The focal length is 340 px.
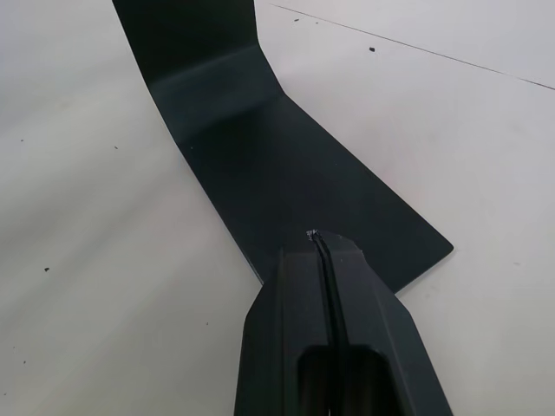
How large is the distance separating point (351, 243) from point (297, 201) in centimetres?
3.1

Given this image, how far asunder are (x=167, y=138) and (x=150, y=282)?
0.067m

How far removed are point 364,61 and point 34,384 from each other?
182 millimetres

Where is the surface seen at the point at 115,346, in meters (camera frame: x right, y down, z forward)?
(-0.047, 0.040, 0.098)

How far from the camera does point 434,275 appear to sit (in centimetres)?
10.5

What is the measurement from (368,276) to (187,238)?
0.069 m

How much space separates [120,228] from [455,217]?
11.9cm

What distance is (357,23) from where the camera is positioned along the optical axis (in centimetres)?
18.9

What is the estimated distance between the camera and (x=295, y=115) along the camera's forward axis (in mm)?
143

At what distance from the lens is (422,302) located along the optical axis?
10.1cm

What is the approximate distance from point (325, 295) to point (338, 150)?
77mm

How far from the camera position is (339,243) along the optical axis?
0.290 ft

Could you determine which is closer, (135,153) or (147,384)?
(147,384)

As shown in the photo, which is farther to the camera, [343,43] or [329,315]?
[343,43]

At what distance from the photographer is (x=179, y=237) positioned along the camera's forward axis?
0.119m

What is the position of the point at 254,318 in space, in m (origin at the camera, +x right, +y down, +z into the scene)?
(-0.004, 0.022, 0.068)

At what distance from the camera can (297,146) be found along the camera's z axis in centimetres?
13.3

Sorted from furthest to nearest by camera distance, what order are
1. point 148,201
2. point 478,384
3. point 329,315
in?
point 148,201 → point 478,384 → point 329,315

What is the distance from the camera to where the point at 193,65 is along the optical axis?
0.133 m

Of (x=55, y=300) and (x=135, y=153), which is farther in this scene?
(x=135, y=153)

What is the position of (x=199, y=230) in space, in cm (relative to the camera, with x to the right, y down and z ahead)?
(-2.7, 0.8, 12.0)

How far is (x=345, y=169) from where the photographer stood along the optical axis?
125mm

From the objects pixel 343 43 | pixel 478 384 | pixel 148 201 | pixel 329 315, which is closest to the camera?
pixel 329 315
